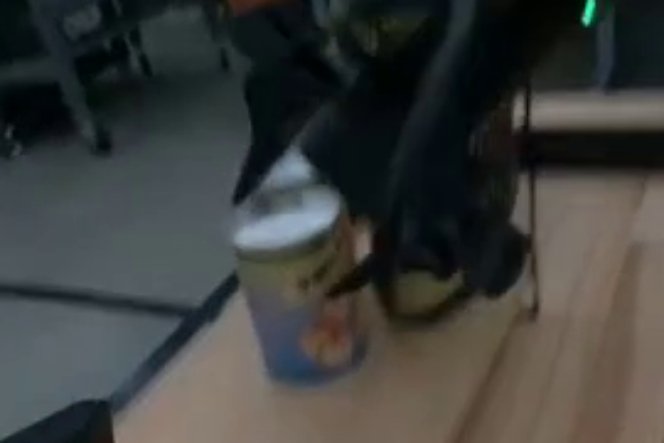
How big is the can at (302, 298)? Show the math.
Physical size ≈ 11.6 cm
Edge pixels: (285, 189), (316, 383)
Size in pixels = sqrt((316 - 285)^2 + (383 - 189)^2) = 196 px
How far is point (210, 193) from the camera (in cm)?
311.0
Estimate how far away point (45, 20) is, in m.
3.658
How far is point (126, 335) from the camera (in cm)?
233.7
